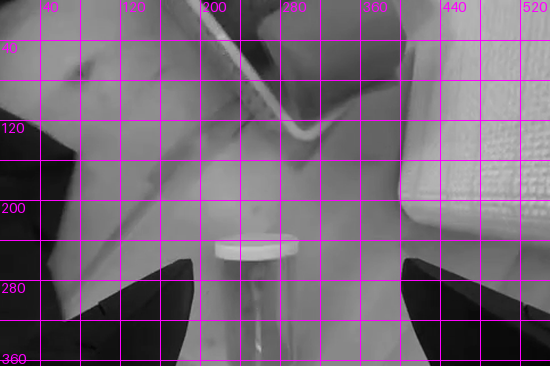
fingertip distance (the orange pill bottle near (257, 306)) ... 9 cm.
